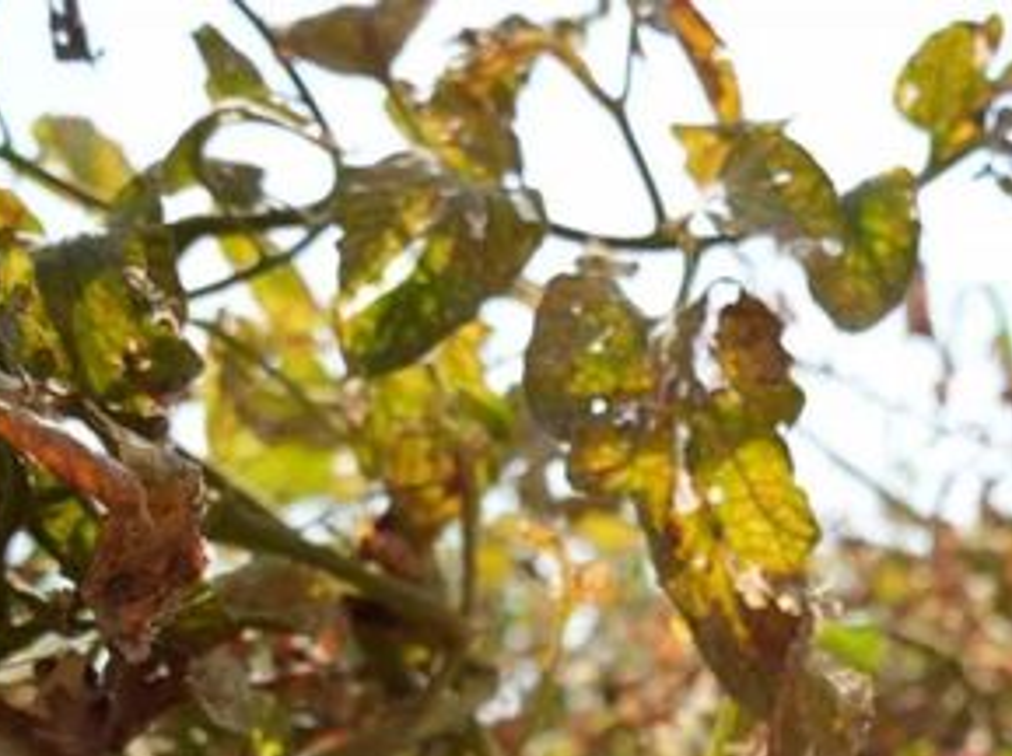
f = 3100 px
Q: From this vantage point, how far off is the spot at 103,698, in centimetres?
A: 66.3 cm
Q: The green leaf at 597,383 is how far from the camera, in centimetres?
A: 66.6 cm
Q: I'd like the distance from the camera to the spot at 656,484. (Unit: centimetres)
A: 67.2 cm
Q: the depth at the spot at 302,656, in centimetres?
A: 75.2 cm
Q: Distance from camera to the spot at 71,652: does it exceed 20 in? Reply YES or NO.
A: YES
